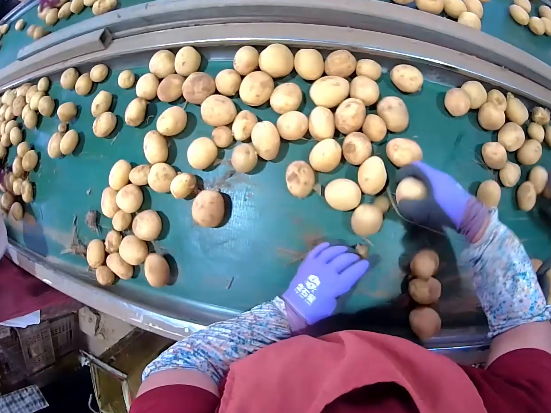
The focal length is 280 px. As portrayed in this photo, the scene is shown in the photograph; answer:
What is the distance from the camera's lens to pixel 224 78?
448 mm

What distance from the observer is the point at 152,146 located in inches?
17.83

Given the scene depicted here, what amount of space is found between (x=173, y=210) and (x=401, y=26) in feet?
1.75

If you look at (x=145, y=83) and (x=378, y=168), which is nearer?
(x=378, y=168)

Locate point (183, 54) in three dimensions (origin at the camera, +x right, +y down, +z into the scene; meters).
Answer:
(-0.182, -0.287, 0.449)

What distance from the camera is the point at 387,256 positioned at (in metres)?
0.43

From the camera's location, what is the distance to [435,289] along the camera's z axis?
38.7 cm

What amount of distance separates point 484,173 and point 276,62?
0.44m

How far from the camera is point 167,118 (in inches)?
17.32

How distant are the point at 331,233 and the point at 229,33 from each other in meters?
0.41

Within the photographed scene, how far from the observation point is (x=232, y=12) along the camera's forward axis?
0.42 metres

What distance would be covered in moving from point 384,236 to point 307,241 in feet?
0.43

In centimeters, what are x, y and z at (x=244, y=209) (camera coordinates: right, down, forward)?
(-5.4, 0.6, 47.4)

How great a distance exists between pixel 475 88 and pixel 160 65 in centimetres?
61.3

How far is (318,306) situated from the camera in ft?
1.20

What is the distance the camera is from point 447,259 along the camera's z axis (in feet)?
1.41

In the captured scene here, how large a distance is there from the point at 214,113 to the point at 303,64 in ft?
0.58

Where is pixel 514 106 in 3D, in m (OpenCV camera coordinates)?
(0.477, -0.199, 0.369)

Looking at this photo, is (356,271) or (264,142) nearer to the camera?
(356,271)

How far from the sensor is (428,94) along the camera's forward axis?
0.43m

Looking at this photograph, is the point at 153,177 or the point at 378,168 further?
the point at 153,177
